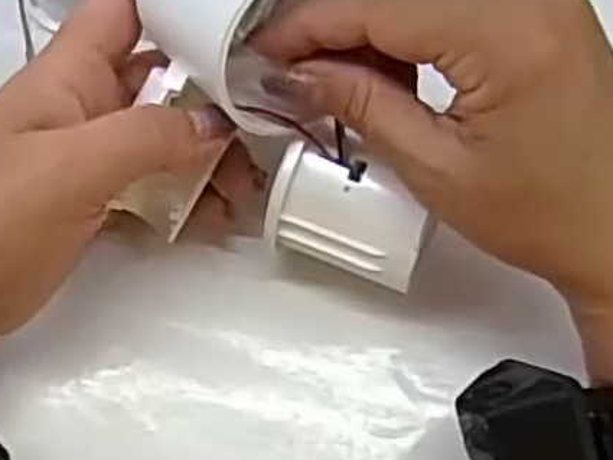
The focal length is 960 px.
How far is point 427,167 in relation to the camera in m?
0.261

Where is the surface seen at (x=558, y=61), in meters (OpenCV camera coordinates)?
(0.064, -0.043, 0.241)

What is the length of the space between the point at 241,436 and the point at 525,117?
0.152 m

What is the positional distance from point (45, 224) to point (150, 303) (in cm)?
8.2

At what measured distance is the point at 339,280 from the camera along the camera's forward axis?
34.7 centimetres

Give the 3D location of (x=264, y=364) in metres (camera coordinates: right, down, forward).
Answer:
(-0.015, 0.047, 0.340)

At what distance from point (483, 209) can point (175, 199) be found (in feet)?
0.374

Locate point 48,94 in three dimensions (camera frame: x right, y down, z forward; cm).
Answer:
(-7.5, -4.0, 28.0)

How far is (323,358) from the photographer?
34.0 cm

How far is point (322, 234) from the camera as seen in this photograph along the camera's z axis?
30.8cm

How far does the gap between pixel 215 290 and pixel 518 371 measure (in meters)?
0.120

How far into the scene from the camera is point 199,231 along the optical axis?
1.093 feet

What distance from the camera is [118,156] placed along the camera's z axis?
0.272m

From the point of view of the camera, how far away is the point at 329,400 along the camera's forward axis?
335mm

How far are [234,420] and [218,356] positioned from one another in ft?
0.076

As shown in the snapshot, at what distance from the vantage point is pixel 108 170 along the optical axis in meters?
0.271

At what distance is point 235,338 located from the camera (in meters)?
0.343

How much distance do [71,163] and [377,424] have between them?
0.140 meters
